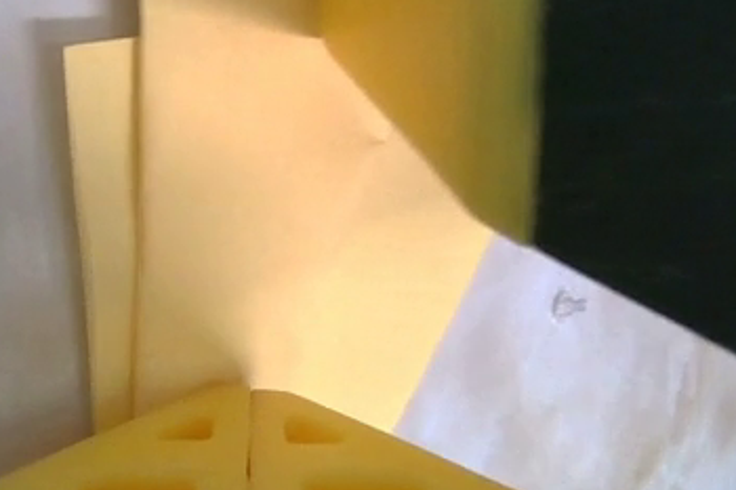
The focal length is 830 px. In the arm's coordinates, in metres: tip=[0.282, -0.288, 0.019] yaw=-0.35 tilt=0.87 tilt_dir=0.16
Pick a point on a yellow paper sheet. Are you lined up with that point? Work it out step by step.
Yellow paper sheet: pixel (312, 257)
Spot straight below the gripper: (222, 418)
Error right in the picture ~ 0.014 m
Error up in the picture ~ 0.018 m
Picture right, in the arm's axes = (cos(yaw), sin(yaw)) = (cos(-0.35), sin(-0.35)) = (0.939, -0.343)
Picture up, in the arm's axes = (-sin(yaw), cos(yaw)) = (0.343, 0.939)
Move = error right * picture right + error up * picture up = 0.014 * (0.939, -0.343) + 0.018 * (0.343, 0.939) = (0.019, 0.012) m
New position = tip + move = (0.282, -0.288) + (0.019, 0.012) = (0.301, -0.276) m
Distance to move = sqrt(0.019**2 + 0.012**2) = 0.022 m
Lined up (within 0.02 m)? 0.022 >= 0.02, so no
